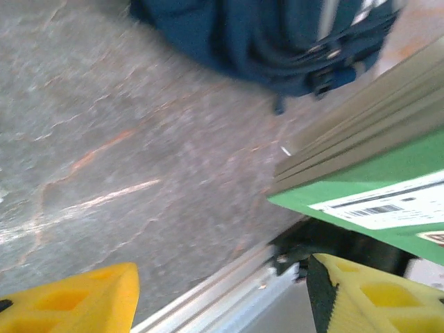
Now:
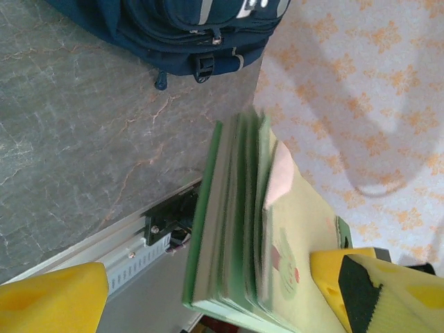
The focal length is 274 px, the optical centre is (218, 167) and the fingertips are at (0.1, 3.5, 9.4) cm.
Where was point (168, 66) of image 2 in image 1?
[287, 89]
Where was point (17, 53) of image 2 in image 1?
[164, 104]
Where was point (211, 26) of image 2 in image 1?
[329, 38]
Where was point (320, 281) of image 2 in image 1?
out of view
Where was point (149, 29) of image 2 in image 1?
[273, 56]
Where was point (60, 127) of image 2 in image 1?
[197, 163]
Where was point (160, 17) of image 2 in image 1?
[282, 42]
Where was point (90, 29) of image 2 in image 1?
[218, 69]
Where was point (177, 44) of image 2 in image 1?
[297, 65]
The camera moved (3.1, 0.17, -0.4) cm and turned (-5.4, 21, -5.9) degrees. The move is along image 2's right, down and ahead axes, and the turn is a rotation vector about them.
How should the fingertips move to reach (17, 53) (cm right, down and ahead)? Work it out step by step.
In image 1: (164, 104)
Lens distortion: small, but there's too little parallax to triangulate reliably
Depth ~ 20.4 cm
Right of the camera ~ -15.2 cm
Down from the camera ~ -8.6 cm
Offset = (right, down, depth) - fingertips = (-15.2, -8.6, 20.4) - (0.1, 3.5, 9.4) = (-15.3, -12.1, 11.0) cm
Between the fingers? no
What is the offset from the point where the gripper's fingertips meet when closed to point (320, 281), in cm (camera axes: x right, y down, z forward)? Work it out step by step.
In image 1: out of view, so can't triangulate
Depth ~ 13.7 cm
Right of the camera = (x - centre x) * depth / focal length = (320 - 218) * 13.7 / 274 = 5.1 cm
Down from the camera = (y - centre y) * depth / focal length = (281 - 167) * 13.7 / 274 = 5.7 cm
Offset = (right, down, depth) - fingertips = (5.1, 5.7, 13.7) - (0.1, 3.5, 9.4) = (5.0, 2.2, 4.3) cm
Between the fingers? no
